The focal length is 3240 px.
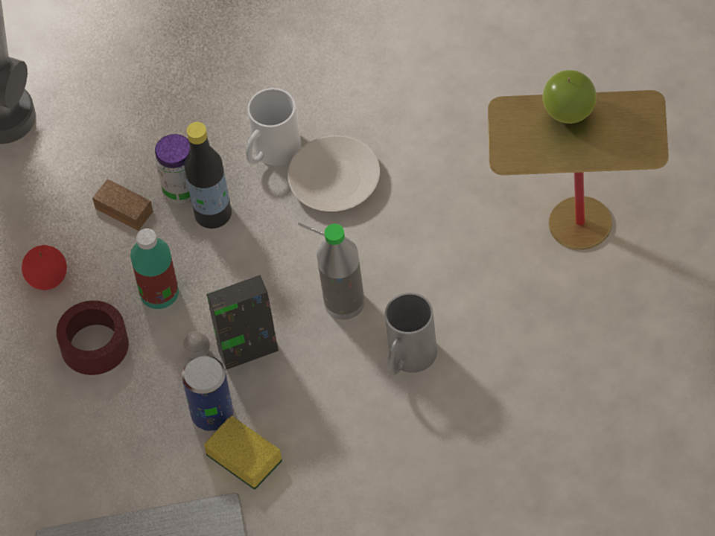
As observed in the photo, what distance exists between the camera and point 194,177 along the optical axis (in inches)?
198.29

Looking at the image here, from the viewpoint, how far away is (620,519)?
4.818 metres

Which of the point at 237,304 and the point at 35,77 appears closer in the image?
the point at 237,304

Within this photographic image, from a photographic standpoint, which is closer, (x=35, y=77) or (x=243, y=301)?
(x=243, y=301)

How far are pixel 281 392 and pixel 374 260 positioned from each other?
276 mm

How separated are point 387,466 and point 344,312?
0.892 feet

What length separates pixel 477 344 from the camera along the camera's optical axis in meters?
5.000

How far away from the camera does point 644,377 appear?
4946 millimetres

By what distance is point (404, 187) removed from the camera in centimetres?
516.8

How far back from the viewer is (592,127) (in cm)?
489.2

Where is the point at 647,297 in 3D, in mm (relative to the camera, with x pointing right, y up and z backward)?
(449, -46, -5023)

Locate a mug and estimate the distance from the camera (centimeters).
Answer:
(272,127), 511.9 centimeters

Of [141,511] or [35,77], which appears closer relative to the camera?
[141,511]

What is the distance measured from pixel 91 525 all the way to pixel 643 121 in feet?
3.373

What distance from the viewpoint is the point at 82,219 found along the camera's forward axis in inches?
203.92

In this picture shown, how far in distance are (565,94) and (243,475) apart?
0.748 m

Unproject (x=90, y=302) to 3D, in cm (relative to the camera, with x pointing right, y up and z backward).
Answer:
(-41.4, -5.4, -503.6)

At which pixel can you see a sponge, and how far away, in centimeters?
(243, 452), 488.8 centimeters

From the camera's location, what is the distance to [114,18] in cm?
539.4
